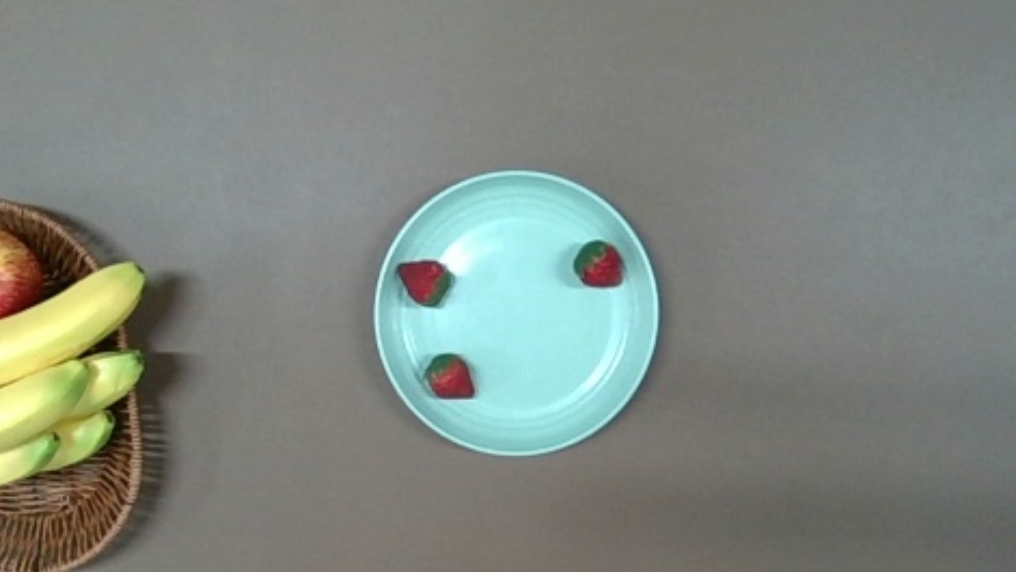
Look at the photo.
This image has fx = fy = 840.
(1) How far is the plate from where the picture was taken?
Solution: 60.8 cm
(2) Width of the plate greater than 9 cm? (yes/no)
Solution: yes
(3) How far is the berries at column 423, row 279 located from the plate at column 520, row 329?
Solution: 8.1 cm
